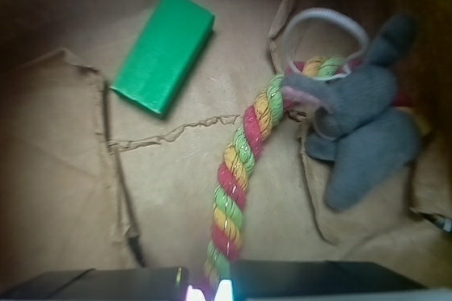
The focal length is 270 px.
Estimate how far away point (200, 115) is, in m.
0.15
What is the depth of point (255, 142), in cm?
13.9
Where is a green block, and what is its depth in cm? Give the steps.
Pixel: (176, 31)
Edges: (138, 38), (190, 67)
Apparent size = sqrt((190 - 138)**2 + (67 - 38)**2) = 60 px
Physical size ~ 3.0 cm
Distance from the camera = focal length * physical size / apparent size = 270 * 3.0 / 60 = 13.5 cm
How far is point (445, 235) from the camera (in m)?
0.12
